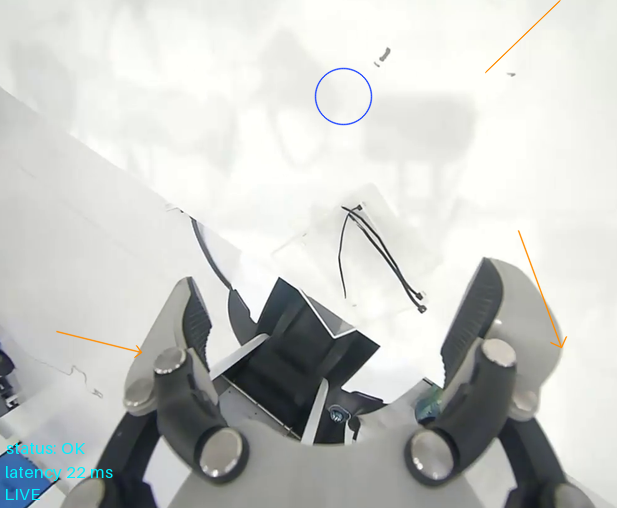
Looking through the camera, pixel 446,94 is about 0.17m away.
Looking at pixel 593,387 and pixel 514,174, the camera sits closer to pixel 514,174.
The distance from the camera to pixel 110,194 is 1.51m.
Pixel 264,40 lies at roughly 0.21m from the camera.
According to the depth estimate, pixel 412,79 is 0.18m from the camera.
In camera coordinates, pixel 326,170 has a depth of 0.23m.
